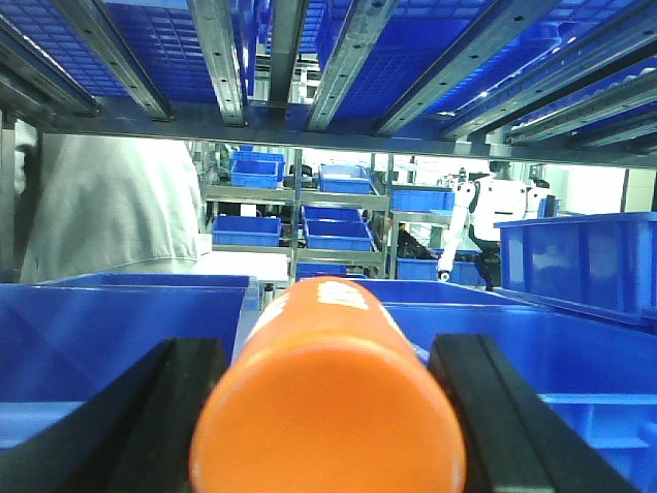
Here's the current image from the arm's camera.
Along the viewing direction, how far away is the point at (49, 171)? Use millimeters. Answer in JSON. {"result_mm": 1104}
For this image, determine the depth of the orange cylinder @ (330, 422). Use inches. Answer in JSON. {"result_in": 3.3}
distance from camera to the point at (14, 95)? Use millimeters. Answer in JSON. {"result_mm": 846}
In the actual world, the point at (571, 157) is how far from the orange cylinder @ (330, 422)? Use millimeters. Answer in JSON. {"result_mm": 1208}
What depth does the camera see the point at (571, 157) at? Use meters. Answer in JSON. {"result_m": 1.141}
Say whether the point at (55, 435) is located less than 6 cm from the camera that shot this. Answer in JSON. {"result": false}
